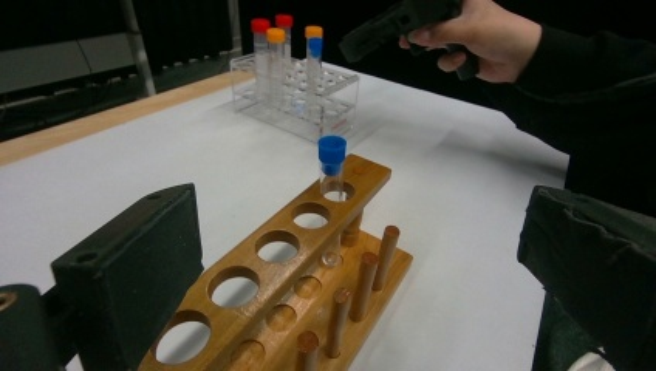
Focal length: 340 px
- Checking: how far is the surface at (x=235, y=119) from my camera right now?
(A) 253 mm
(B) 869 mm
(C) 469 mm
(D) 136 mm
- C
- What's the depth to the rack at (x=287, y=271)?
(A) 244 mm
(B) 162 mm
- B
- How much further away from here is the surface at (x=143, y=25) than the surface at (x=290, y=339)?
(A) 873 mm
(B) 1859 mm
(C) 3961 mm
(D) 410 mm
- B
- From the camera, how far is the surface at (x=65, y=116)?
(A) 1676 mm
(B) 2430 mm
- A
- How far away from the viewer does the surface at (x=486, y=146) sit?
(A) 679 mm
(B) 1011 mm
(C) 455 mm
- C
